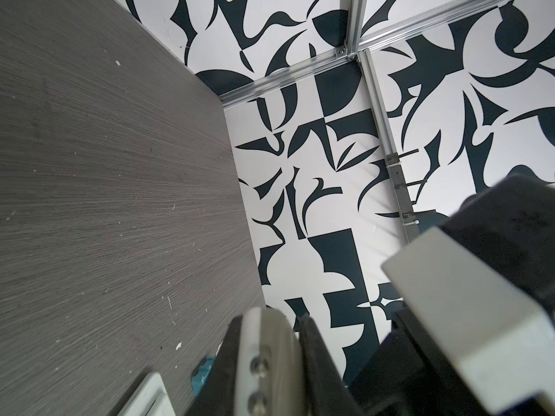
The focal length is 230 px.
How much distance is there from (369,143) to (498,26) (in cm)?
42.4

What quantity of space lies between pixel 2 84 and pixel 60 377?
0.779 ft

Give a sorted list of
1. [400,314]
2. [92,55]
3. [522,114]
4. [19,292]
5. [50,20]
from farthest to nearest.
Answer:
[522,114] → [92,55] → [50,20] → [19,292] → [400,314]

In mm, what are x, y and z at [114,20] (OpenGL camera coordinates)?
(-247, 266, -334)

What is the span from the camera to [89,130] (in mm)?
259

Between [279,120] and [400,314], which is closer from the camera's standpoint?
[400,314]

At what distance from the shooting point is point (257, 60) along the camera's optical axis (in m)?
0.635

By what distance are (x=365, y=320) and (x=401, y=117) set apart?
561 millimetres

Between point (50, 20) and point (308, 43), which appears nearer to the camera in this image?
point (50, 20)

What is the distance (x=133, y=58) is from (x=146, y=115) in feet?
0.290

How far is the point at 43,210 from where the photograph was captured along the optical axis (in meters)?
0.201

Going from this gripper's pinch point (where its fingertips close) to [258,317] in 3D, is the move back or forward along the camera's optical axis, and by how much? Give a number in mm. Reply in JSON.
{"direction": "back", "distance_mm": 20}

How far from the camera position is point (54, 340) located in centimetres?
19.3

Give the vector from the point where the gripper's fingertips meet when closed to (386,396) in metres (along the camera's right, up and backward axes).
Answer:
(0.052, -0.032, -0.013)

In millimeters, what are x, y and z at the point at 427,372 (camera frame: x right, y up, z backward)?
(67, -69, -110)

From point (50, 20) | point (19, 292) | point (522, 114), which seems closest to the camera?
point (19, 292)

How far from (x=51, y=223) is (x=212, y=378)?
0.238 metres

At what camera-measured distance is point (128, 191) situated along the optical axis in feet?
0.971

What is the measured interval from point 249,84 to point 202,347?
67.9cm

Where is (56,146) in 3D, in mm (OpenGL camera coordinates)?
(-220, 57, -221)

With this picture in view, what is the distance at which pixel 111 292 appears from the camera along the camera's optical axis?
0.816ft

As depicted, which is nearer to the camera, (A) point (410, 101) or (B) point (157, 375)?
(B) point (157, 375)

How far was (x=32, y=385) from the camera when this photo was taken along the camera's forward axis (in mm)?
175

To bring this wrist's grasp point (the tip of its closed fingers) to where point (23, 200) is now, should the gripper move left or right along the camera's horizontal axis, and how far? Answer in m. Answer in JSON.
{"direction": "left", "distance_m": 0.211}

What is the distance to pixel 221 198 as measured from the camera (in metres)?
0.559

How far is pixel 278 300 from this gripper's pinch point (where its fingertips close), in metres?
0.701

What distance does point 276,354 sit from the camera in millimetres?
68
